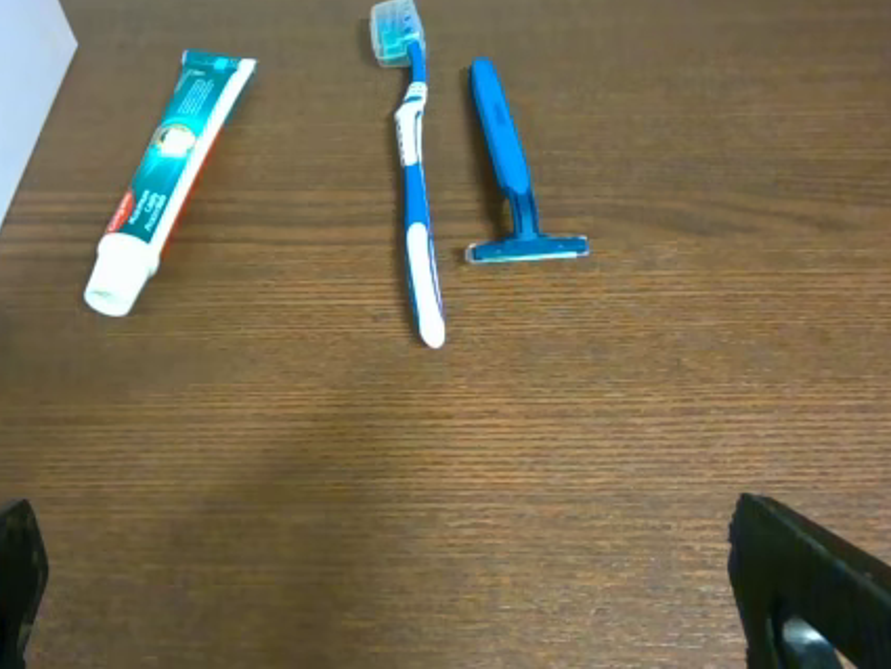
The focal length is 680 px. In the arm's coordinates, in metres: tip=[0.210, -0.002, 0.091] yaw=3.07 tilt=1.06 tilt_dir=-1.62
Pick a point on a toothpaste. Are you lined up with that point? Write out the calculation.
Toothpaste: pixel (214, 74)
Going straight down, the gripper lands at: (383, 657)
Gap right in the image ≈ -0.077 m
Gap up in the image ≈ 0.233 m
Image right, in the arm's axes = (cos(yaw), sin(yaw)) = (cos(3.07), sin(3.07)) = (-0.997, 0.072)
Image up, in the arm's axes = (-sin(yaw), cos(yaw)) = (-0.072, -0.997)
Move = gap right × image right + gap up × image up = -0.077 × (-0.997, 0.072) + 0.233 × (-0.072, -0.997) = (0.060, -0.238) m
New position = tip + move = (0.210, -0.002) + (0.060, -0.238) = (0.270, -0.240) m
Distance to move = √(0.060² + (-0.238)²) = 0.245 m
Lined up (within 0.02 m)? 0.245 ≥ 0.02, so no
